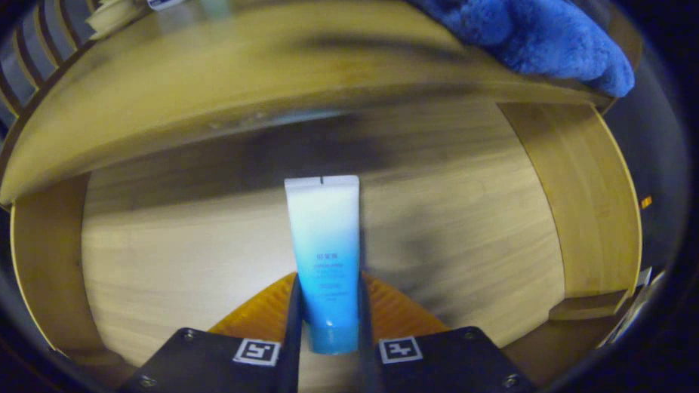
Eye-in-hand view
### So how far away from us is the tube at (324,258) in this picture in m? Answer in JSON.
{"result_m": 0.129}

### Please report the distance between the lens and the drawer at (161,258). [m] Answer in JSON.
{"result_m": 0.155}

### Now find how far the drawer at (161,258) is from the countertop at (205,84). [m] Answer in JSON.
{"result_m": 0.173}

### Which is nearer in depth, the countertop at (205,84) or the spot at pixel (392,185)? Answer in JSON.
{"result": "countertop at (205,84)"}

